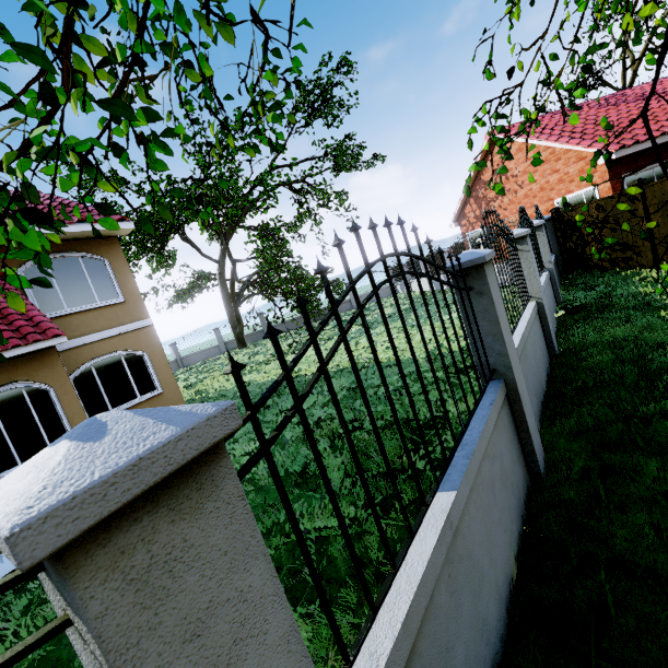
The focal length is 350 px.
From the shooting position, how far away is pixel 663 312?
7.25 metres

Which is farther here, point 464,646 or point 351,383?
point 351,383

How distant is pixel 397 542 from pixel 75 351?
31.7 ft

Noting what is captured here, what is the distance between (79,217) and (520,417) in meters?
4.69

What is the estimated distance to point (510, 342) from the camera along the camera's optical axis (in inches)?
149

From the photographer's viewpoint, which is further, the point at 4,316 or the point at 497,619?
the point at 4,316

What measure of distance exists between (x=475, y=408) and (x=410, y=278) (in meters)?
23.4

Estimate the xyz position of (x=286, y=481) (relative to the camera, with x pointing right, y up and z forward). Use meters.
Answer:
(-0.75, -2.34, 5.53)

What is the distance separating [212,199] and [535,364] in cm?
1535

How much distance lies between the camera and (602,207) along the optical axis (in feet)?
34.3

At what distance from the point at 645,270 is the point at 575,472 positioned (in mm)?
9033

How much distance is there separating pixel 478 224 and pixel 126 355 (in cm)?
1914

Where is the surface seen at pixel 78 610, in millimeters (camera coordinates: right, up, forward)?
(-482, -520, 651)

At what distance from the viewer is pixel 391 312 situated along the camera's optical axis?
18797mm

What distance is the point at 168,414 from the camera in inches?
33.7

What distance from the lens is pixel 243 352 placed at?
2455 cm

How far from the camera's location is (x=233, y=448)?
7254 mm

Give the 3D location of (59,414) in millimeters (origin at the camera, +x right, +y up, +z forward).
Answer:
(-5708, -1681, 7188)

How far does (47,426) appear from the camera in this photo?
7018 millimetres

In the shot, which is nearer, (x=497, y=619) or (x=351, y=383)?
(x=497, y=619)

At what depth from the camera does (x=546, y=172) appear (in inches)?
590

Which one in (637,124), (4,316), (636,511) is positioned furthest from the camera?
(637,124)

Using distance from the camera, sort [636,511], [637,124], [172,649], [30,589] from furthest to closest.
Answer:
1. [637,124]
2. [30,589]
3. [636,511]
4. [172,649]
